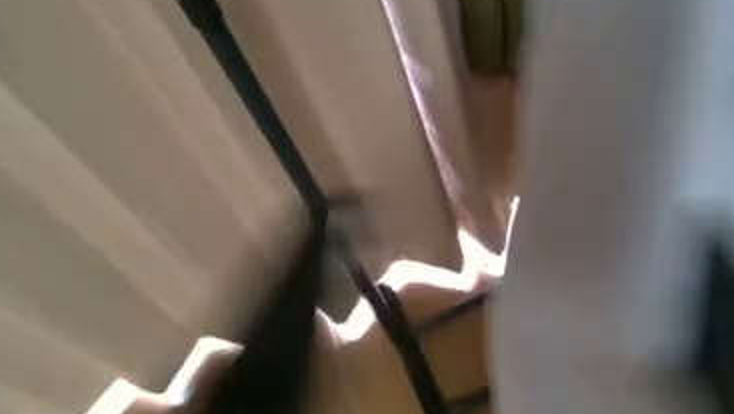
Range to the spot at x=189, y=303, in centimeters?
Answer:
Depth: 111.5 cm.
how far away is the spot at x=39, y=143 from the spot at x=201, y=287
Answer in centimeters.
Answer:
I'd say 34.6 cm.
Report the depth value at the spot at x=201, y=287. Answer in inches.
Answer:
I'd say 41.2 in.
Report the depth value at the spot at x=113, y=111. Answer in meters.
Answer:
0.805 m.
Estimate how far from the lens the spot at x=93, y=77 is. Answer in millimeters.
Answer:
Maybe 770 mm.
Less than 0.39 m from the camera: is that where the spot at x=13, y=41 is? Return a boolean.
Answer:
False
